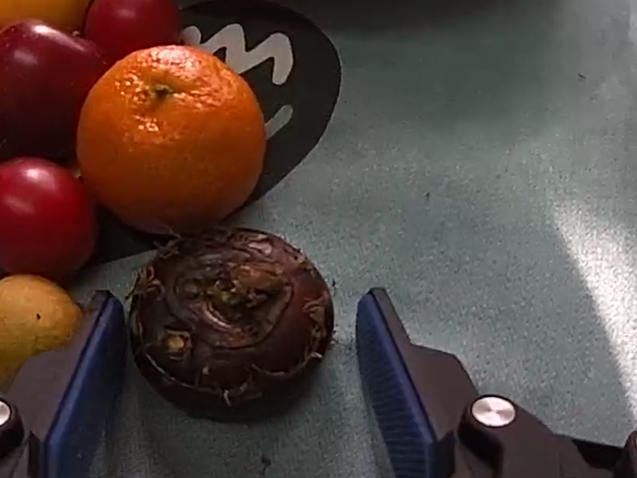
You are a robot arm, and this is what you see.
**Question:** Tapping the mandarin at pixel (170,134) on its left edge sends it which way, away from the centre or toward the centre of the image?
**Answer:** Toward the centre.

**Question:** Which half of the photo could you skip when looking for the mandarin at pixel (170,134), left or right?
**Answer:** Right.

